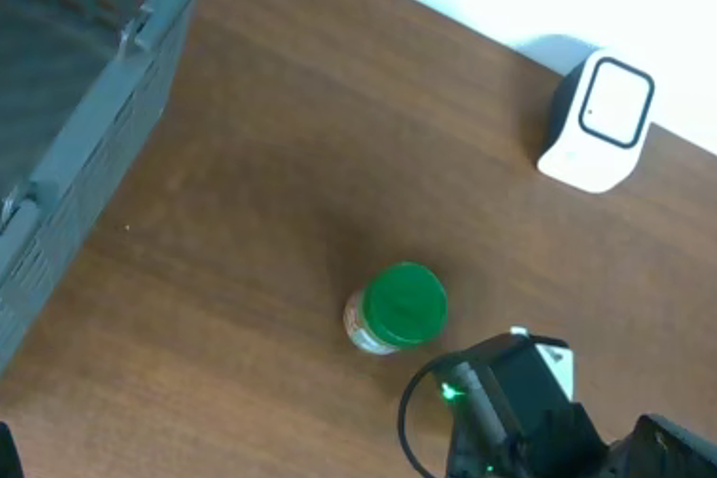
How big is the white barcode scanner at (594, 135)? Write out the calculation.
Physical size ≈ 14.4 cm
Edge pixels: (581, 188), (615, 54)
Apparent size = √((615 - 581)² + (188 - 54)²) = 138 px
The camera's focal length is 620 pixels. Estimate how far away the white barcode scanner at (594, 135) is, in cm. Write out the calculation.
Depth = focal length · physical size / apparent size = 620 · 14.4 / 138 = 64.7 cm
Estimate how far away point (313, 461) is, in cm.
52.5
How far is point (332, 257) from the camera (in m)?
0.588
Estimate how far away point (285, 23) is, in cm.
65.4
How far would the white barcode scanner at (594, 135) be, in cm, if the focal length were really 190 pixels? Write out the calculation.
Depth = focal length · physical size / apparent size = 190 · 14.4 / 138 = 19.8 cm
